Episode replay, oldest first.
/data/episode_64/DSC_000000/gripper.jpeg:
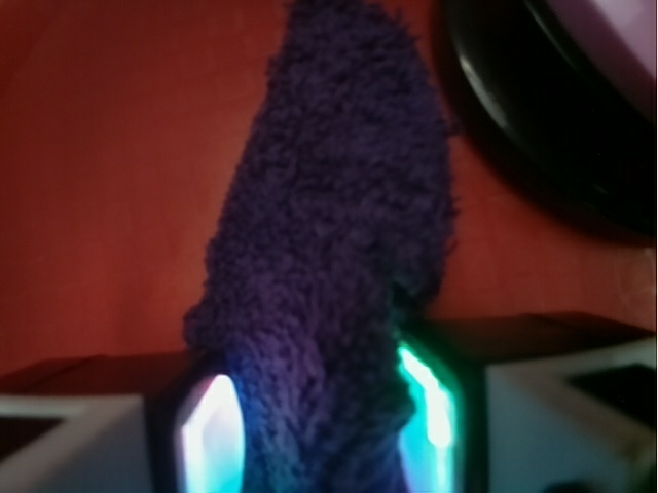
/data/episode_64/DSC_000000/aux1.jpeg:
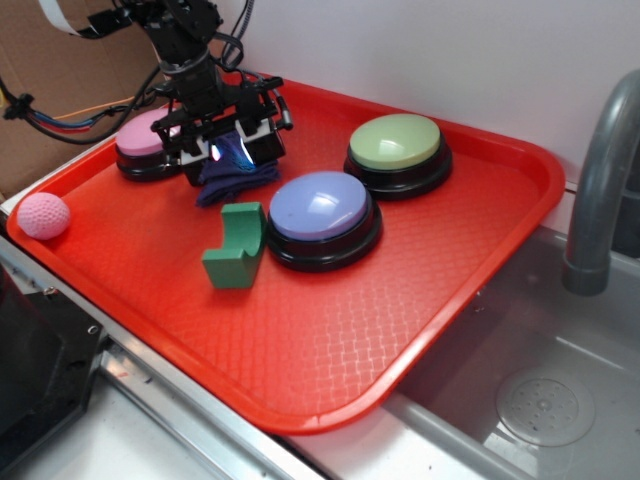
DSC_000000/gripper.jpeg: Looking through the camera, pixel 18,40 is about 73 mm away.
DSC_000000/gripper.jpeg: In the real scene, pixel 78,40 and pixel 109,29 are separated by 8 mm, point to point.
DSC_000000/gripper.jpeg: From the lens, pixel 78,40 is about 73 mm away.
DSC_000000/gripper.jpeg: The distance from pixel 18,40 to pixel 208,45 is 51 mm.
